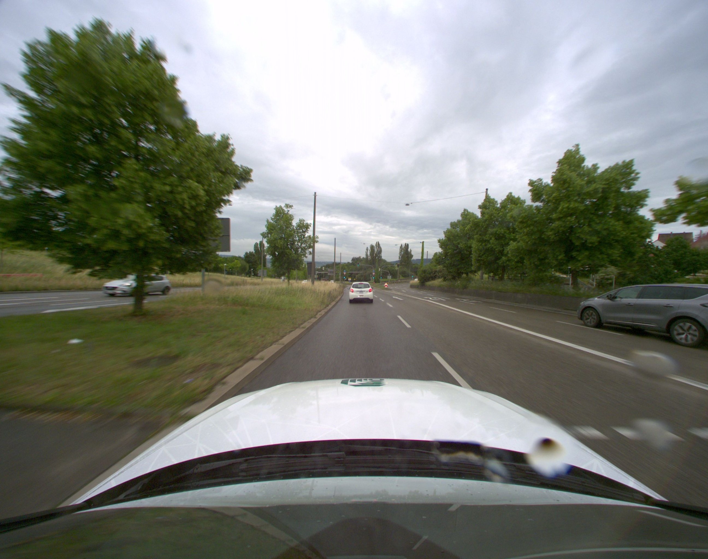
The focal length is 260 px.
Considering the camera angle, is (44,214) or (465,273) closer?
(44,214)

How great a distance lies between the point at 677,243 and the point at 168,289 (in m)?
90.3

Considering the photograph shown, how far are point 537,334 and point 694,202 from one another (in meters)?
7.43

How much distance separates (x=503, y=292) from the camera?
76.0 ft

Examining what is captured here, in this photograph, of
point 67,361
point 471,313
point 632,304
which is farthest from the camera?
point 471,313

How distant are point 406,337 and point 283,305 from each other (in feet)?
24.8

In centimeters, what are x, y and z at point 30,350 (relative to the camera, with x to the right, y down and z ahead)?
(-553, 121, 446)

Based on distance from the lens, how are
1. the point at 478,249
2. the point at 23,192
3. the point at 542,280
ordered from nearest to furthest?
the point at 23,192
the point at 542,280
the point at 478,249

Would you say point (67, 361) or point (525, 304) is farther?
point (525, 304)

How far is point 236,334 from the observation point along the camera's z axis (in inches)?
258

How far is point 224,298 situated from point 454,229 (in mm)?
29907

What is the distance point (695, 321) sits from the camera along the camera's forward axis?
6.80 m

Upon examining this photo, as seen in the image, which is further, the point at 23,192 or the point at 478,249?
the point at 478,249

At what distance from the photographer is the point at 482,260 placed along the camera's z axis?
87.7 ft

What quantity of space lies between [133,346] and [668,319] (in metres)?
13.0

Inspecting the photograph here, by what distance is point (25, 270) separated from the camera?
89.9 ft

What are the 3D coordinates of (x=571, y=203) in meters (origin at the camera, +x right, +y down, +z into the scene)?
(11.64, -4.02, 14.49)

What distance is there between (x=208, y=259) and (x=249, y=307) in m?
3.21

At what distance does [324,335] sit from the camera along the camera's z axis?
7.27m

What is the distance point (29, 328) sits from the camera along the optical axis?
585 centimetres

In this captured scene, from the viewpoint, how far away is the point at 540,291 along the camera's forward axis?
18.8 metres

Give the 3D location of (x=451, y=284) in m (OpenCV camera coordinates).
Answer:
(13.00, 0.97, 37.37)

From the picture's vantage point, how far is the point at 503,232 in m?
24.0
